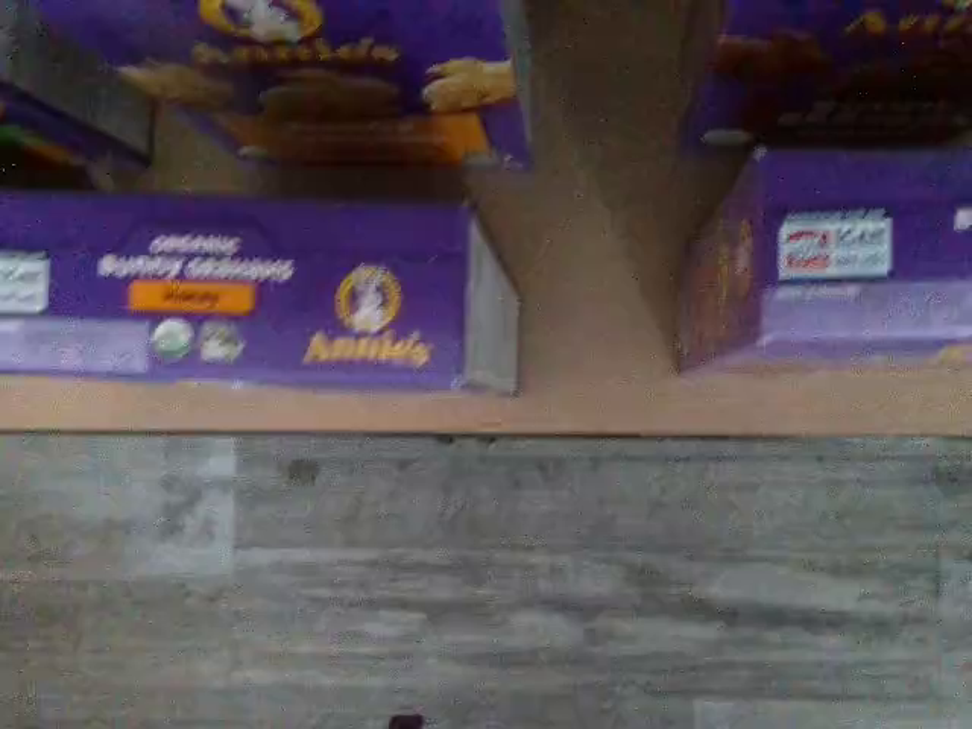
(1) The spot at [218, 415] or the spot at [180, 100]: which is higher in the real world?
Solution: The spot at [180, 100].
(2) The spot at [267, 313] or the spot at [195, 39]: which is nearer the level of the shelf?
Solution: The spot at [195, 39].
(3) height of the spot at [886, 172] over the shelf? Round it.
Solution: 8 in.
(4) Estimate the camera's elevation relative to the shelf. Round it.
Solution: 17 in.
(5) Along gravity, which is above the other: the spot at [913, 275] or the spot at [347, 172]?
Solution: The spot at [913, 275].
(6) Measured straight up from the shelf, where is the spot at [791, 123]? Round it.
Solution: 2 in.
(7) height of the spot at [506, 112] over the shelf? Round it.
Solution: 3 in.
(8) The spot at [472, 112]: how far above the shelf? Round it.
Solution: 3 in.
